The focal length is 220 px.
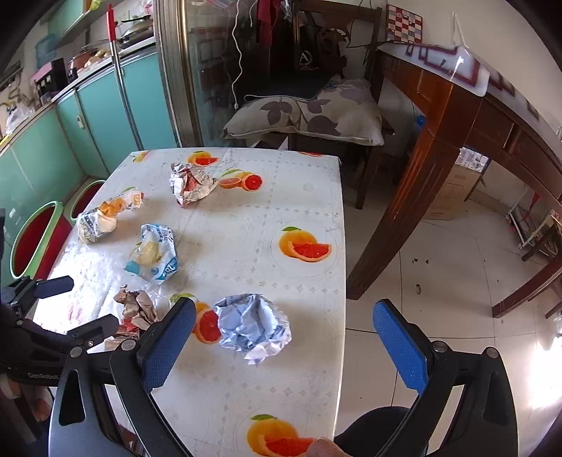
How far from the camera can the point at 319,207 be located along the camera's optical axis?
0.342 metres

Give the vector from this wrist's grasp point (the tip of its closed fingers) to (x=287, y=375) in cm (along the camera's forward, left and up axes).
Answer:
(6.8, -0.5, -11.1)

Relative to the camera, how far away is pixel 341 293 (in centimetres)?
25.6

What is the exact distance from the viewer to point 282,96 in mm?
585

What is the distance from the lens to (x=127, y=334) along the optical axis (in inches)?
6.52

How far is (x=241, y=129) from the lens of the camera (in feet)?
2.050

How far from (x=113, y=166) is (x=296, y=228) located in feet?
4.295

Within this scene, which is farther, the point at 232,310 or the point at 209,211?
the point at 209,211

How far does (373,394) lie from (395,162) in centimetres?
119.8

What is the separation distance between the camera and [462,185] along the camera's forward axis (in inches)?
29.55

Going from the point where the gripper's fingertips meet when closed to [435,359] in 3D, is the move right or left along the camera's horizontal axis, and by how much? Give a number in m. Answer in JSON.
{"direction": "right", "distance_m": 0.055}

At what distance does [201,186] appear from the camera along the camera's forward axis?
327 millimetres

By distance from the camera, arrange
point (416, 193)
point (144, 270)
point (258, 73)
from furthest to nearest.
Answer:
point (258, 73), point (416, 193), point (144, 270)

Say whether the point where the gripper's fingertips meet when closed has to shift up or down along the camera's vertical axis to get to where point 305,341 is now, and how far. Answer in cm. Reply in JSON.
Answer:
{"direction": "down", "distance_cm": 8.0}

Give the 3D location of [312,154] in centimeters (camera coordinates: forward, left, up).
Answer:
(43.0, -6.6, 17.3)

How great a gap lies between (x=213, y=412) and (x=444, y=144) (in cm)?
46.8

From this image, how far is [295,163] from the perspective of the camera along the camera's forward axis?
16.08 inches

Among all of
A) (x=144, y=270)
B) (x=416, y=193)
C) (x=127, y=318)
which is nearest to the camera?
(x=127, y=318)

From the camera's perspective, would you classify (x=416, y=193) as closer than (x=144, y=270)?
No

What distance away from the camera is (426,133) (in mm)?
264

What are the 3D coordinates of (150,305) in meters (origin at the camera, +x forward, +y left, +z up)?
(0.205, 0.148, -0.078)

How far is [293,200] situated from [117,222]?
327 millimetres

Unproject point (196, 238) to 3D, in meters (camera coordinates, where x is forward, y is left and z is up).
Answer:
(0.302, 0.125, -0.002)

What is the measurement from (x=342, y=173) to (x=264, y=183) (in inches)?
33.81

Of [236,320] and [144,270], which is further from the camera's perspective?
[144,270]

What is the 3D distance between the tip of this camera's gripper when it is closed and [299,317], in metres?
0.125

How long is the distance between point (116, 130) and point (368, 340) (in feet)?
4.792
